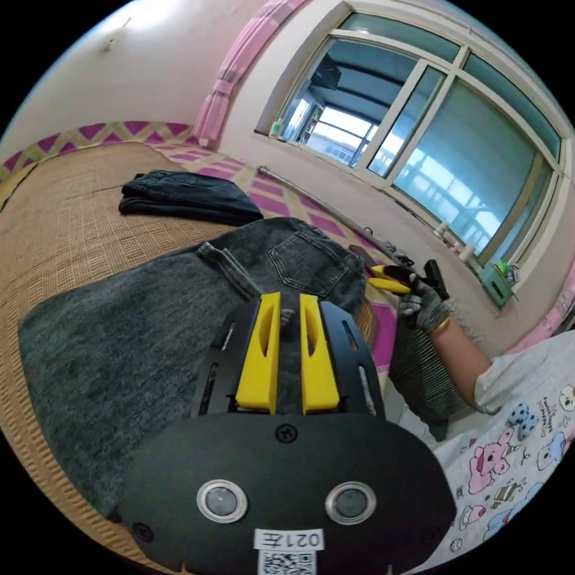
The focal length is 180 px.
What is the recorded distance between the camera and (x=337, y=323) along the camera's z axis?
0.309 feet

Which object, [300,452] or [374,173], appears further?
[374,173]

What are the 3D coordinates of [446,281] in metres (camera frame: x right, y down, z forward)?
(0.902, -0.039, 0.801)

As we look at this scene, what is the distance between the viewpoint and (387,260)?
796 millimetres

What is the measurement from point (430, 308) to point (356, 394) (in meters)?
0.387

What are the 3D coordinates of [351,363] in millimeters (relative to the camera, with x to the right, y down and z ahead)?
(28, 33, 73)

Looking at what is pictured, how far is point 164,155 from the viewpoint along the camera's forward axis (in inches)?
28.93

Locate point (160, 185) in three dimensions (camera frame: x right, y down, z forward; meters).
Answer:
(-0.318, -0.256, 0.352)

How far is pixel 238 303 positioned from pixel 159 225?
0.844ft

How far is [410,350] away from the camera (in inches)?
34.30

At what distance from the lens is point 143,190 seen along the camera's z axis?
1.034 feet

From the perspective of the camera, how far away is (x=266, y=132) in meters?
1.021

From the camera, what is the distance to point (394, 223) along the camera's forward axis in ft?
2.779

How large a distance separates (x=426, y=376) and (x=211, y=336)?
1.194m

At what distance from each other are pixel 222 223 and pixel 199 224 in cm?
5.7

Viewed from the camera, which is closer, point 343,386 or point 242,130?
point 343,386

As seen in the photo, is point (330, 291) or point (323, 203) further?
point (323, 203)

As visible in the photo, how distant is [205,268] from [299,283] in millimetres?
155

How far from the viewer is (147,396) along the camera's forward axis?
0.118 meters

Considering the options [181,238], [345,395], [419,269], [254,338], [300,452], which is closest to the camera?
[300,452]

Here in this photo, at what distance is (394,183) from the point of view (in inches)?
33.67

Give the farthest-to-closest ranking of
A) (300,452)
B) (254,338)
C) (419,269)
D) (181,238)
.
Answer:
(419,269) > (181,238) > (254,338) > (300,452)

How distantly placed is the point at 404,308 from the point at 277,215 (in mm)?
490
